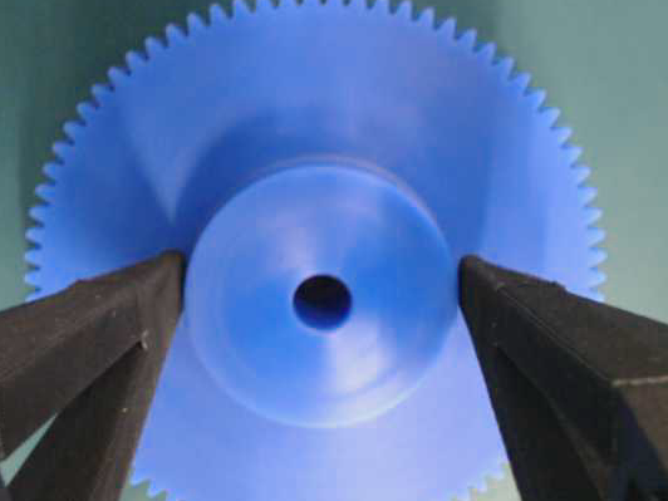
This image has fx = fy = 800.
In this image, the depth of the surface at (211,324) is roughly 0.152 meters.
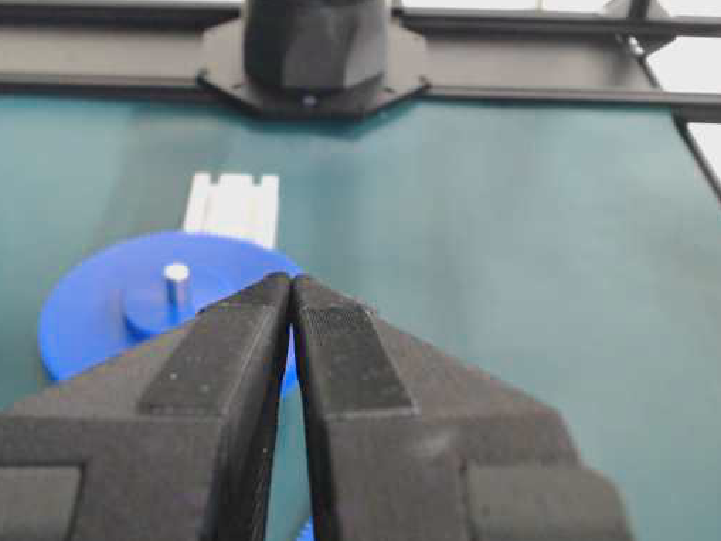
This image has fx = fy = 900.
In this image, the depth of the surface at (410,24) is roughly 1.024 meters.
